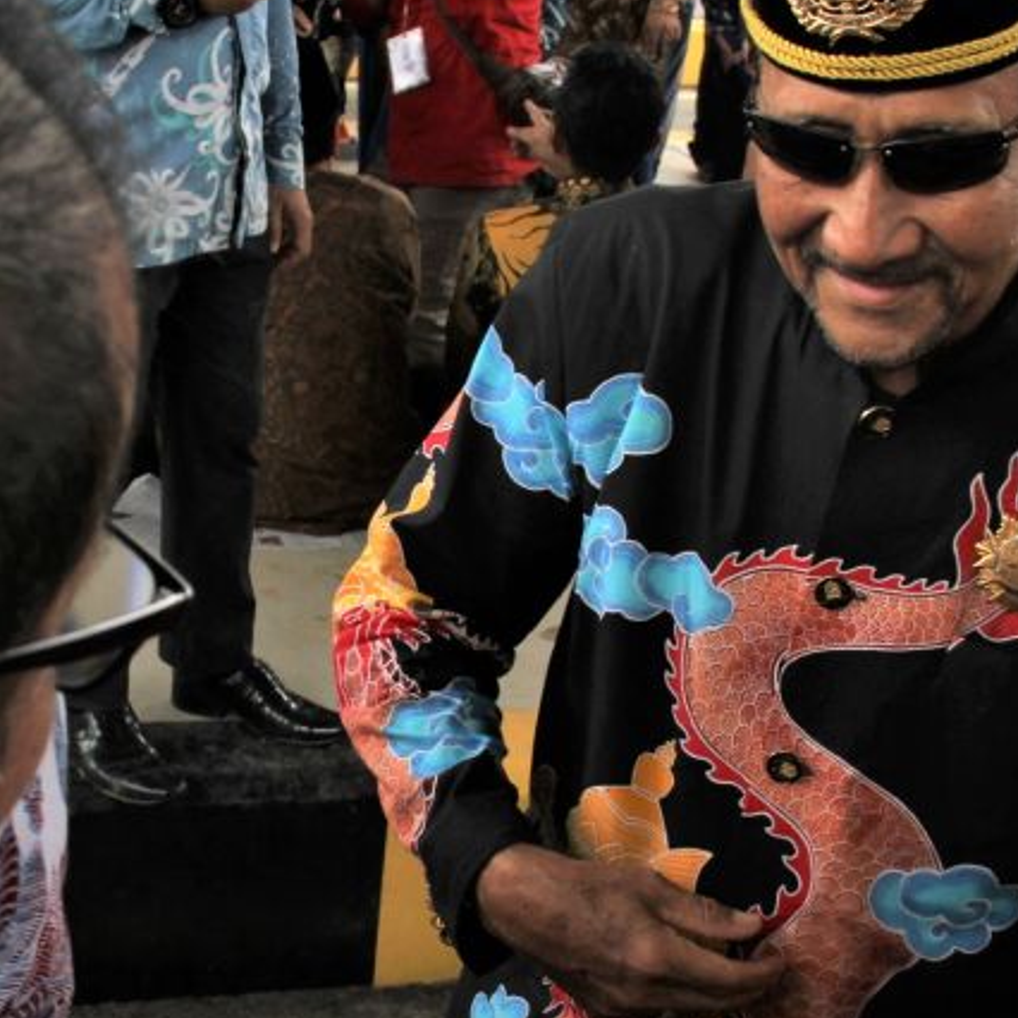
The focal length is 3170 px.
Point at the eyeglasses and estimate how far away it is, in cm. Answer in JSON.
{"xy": [892, 154], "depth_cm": 201.7}
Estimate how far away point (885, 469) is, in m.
2.05
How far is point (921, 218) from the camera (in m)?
2.02
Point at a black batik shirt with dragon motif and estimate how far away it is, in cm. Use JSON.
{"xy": [844, 761], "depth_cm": 205.8}
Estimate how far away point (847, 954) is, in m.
2.09
